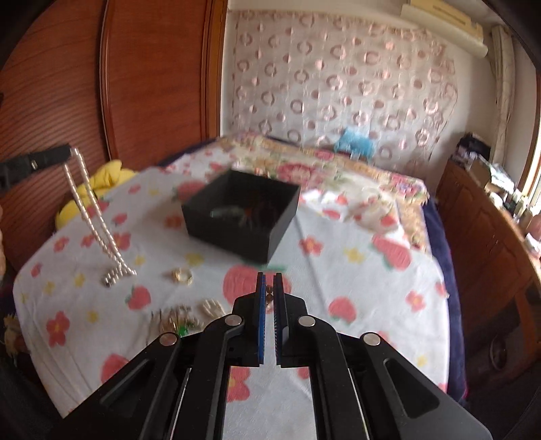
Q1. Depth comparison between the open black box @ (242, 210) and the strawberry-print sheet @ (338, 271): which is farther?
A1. open black box

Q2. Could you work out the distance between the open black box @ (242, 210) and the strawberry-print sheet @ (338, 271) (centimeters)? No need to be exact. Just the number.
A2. 17

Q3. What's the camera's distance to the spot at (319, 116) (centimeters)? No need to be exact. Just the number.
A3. 179

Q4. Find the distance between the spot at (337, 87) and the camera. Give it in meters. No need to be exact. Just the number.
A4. 1.55

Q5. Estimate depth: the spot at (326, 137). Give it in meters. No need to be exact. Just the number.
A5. 1.90

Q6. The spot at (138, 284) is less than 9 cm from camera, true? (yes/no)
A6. no

